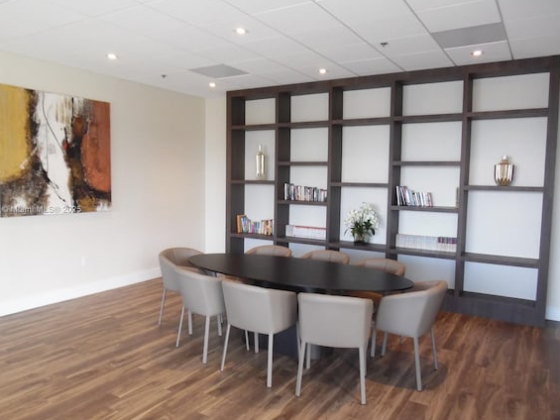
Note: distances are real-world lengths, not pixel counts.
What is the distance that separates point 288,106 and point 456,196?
269 cm

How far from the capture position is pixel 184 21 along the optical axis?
142 inches

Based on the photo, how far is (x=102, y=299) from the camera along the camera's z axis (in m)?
5.38

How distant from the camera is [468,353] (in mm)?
4011

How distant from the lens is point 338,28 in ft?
12.4

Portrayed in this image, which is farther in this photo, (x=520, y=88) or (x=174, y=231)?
(x=174, y=231)

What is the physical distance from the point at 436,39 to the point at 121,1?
2.77 m

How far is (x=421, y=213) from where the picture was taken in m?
5.64

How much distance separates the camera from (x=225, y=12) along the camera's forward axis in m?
3.41

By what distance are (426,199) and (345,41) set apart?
2360 millimetres

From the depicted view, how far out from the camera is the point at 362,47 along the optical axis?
4.33 m

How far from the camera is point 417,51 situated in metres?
4.47

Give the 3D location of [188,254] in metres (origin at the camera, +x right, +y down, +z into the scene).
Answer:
(-1.03, 0.50, 4.90)

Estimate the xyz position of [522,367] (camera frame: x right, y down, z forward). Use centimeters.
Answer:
(206, 133, 373)

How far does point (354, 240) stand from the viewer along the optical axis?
236 inches

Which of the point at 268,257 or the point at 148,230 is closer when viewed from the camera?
the point at 268,257

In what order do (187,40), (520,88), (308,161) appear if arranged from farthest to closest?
(308,161) → (520,88) → (187,40)

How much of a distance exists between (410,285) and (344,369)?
0.88 metres

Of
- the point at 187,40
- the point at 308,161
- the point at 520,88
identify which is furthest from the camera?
the point at 308,161

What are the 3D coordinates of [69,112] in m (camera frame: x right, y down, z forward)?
(-2.54, -1.18, 5.21)

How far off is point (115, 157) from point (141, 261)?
61.3 inches

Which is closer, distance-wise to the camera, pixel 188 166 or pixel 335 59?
pixel 335 59

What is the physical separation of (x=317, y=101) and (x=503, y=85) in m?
2.39
